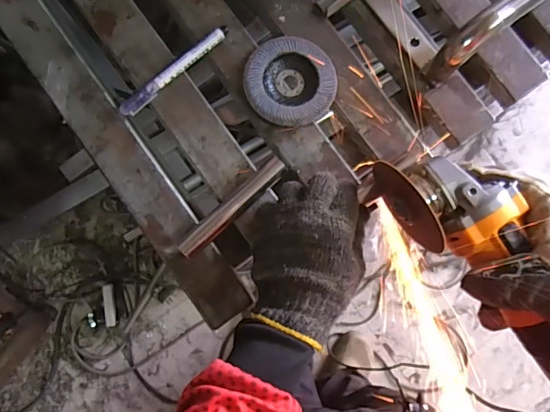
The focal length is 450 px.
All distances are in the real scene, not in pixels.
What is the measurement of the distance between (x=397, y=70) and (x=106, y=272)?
0.96 meters

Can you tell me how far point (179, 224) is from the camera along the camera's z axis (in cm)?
43.4

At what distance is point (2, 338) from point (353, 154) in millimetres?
999

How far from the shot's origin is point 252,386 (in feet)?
1.06

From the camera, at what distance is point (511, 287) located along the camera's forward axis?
346mm

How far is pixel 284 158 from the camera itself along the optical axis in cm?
44.4

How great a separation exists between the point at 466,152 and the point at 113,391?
3.767 feet

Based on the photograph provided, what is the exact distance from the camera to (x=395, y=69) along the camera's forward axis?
46.6cm

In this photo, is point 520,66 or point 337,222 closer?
point 337,222

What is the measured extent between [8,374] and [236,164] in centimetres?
103.9

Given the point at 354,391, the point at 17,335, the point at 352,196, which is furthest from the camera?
the point at 17,335

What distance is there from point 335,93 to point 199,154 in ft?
0.48

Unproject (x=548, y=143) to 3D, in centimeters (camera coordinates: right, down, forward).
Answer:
(78.9, -18.2, 129.8)

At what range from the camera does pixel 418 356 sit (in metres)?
1.21

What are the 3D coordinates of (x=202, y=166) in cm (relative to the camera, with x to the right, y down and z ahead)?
(-7.0, -3.9, 44.0)

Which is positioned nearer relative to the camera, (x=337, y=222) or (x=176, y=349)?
(x=337, y=222)

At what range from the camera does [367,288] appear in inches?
49.33

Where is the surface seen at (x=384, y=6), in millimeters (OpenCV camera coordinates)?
(112, -203, 458)

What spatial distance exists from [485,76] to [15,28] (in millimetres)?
480

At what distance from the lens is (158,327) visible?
1.21 m

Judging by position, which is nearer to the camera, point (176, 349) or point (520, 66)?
point (520, 66)

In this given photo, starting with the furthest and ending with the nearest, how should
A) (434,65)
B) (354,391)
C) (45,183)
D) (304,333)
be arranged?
(45,183), (354,391), (434,65), (304,333)

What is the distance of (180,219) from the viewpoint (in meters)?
0.43
